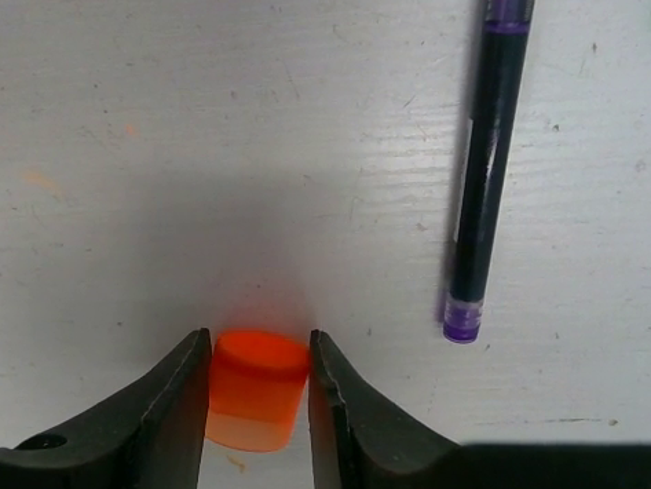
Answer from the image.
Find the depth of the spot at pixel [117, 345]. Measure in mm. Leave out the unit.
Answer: 152
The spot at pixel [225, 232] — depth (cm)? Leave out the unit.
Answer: 13.9
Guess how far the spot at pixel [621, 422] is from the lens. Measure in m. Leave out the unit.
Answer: 0.172
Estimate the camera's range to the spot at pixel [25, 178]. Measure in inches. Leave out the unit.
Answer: 5.1
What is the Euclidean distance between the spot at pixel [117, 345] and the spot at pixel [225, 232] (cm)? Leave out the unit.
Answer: 4.9
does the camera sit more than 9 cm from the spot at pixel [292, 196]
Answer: Yes.
